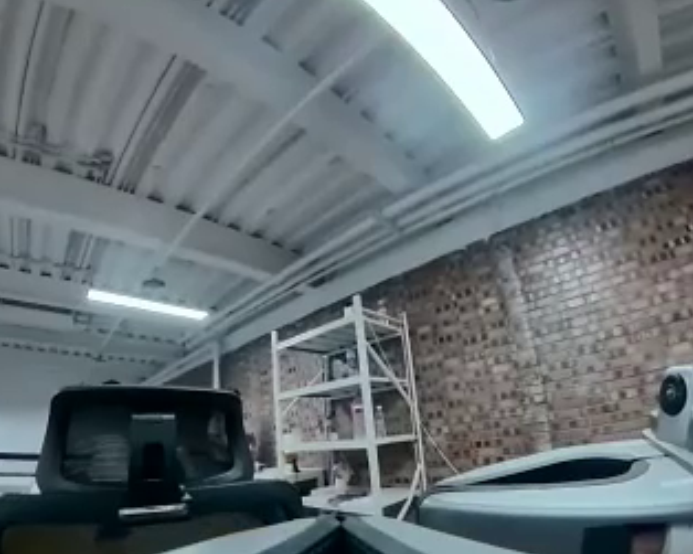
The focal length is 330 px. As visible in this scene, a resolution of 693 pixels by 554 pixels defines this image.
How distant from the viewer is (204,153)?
2364 millimetres

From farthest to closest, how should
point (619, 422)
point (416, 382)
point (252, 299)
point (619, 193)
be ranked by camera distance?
point (252, 299)
point (416, 382)
point (619, 193)
point (619, 422)

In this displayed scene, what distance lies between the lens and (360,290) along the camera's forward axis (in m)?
3.260

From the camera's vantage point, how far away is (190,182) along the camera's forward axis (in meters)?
2.595

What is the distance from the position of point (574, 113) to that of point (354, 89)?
1600 mm

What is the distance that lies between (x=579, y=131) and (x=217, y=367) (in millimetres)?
4997

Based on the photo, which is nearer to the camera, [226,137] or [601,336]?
[601,336]

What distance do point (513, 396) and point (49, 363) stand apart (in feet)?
19.407

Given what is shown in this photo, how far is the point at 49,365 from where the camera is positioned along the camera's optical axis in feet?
12.668

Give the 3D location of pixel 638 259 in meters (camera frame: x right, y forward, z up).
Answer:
(1.845, 1.768, 0.206)

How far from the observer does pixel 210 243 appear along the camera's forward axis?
296.4 cm

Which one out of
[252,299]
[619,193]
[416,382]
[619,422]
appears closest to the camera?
[619,422]

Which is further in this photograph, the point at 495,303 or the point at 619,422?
the point at 495,303

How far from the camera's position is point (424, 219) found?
8.706 ft

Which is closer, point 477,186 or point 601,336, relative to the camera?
point 601,336

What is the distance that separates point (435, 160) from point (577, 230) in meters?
1.192

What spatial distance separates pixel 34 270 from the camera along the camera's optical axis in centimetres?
306.8

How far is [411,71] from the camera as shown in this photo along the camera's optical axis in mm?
1967

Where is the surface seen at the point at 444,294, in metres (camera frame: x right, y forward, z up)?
(0.793, 2.655, -0.127)

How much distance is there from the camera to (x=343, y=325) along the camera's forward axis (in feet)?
7.829

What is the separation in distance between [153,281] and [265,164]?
147.8 cm

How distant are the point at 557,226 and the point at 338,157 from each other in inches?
65.36

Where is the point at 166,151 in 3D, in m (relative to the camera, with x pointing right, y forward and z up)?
(-1.275, 2.261, 0.956)
